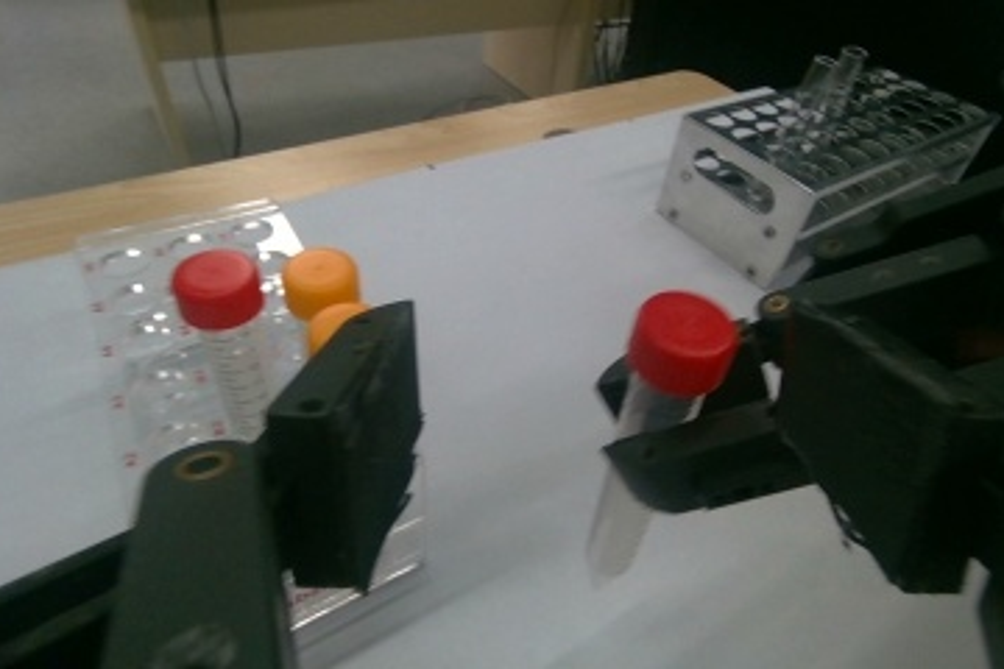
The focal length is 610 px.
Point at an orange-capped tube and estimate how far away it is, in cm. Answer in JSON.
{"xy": [322, 285], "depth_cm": 16.3}
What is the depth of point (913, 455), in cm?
7.1
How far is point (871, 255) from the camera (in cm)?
14.5
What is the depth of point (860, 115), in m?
0.413
